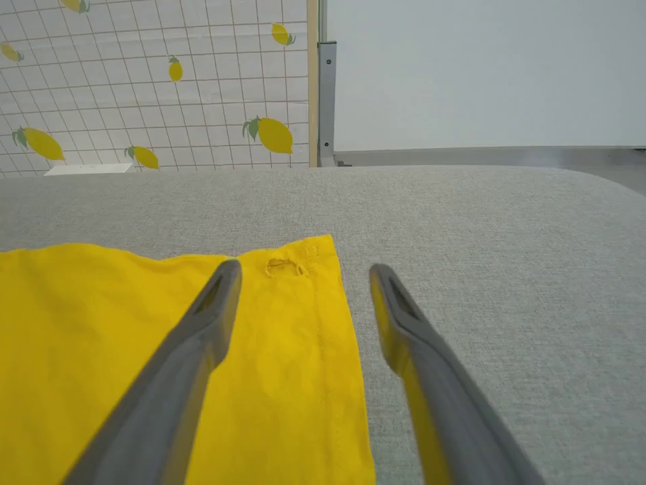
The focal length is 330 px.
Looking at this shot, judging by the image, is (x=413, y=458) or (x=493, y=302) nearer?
(x=413, y=458)

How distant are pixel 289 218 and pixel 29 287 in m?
0.170

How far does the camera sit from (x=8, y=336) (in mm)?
153

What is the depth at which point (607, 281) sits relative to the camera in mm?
214

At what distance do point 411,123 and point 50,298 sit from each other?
985 mm

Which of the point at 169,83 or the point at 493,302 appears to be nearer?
the point at 493,302

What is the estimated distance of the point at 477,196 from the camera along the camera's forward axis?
29.2 cm

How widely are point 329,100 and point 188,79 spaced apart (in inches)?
13.97

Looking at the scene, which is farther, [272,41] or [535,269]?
[272,41]

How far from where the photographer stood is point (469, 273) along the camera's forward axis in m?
0.211

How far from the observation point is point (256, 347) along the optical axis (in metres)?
0.159

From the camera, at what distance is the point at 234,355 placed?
6.11 inches

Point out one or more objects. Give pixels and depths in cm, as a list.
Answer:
- white panel (501, 67): 90.2 cm
- lemon-print wall (99, 87): 70.4 cm

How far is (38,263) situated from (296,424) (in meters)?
0.185

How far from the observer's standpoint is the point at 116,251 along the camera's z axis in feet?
0.651

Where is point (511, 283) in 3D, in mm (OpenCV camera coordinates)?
(111, 24, 206)

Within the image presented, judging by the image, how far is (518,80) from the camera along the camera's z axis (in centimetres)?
92.8

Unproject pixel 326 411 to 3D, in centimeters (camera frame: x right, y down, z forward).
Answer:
(0.1, 6.9, 13.7)
